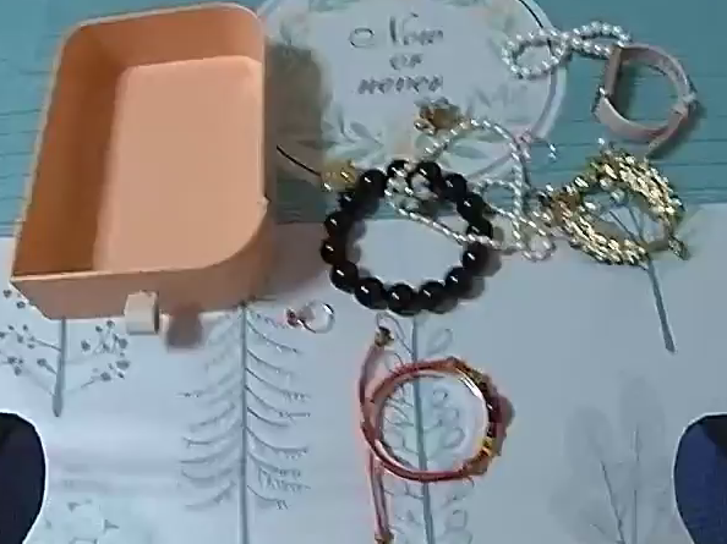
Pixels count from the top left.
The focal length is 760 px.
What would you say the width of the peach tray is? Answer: 0.130m.
